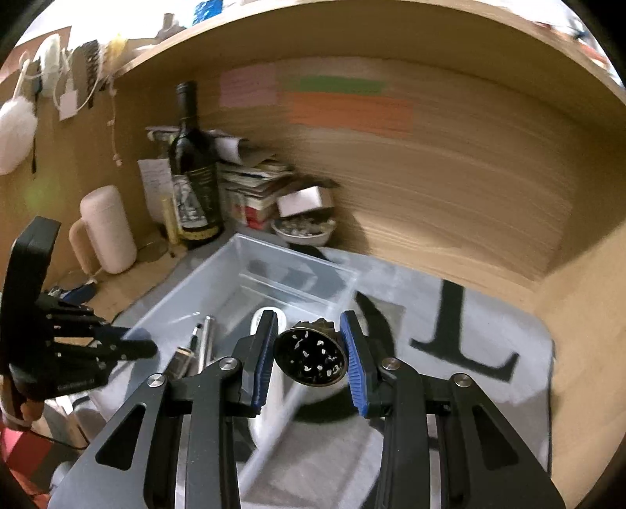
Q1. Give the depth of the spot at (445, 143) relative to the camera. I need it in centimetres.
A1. I'd say 28.9 cm.

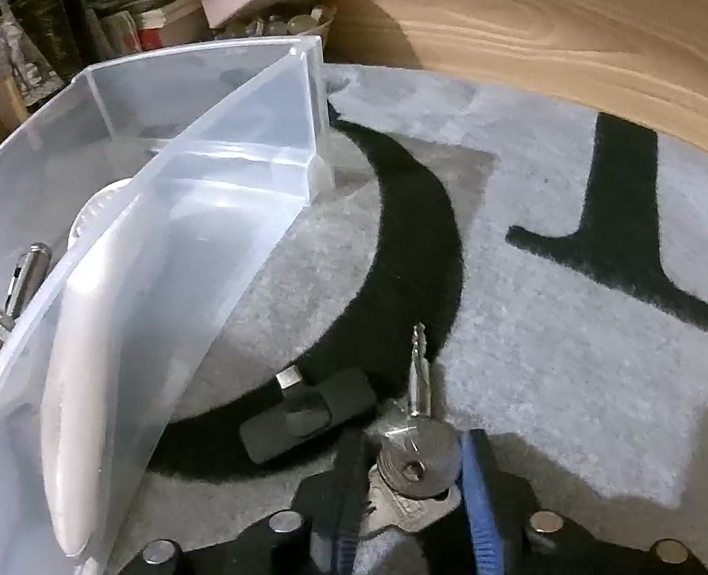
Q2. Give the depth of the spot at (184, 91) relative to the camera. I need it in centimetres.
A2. I'd say 18.4 cm.

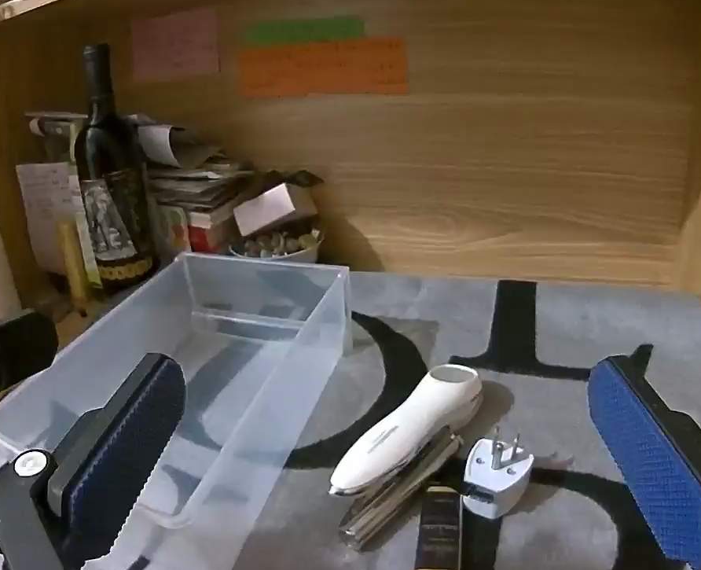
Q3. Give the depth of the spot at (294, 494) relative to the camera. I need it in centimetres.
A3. I'd say 28.4 cm.

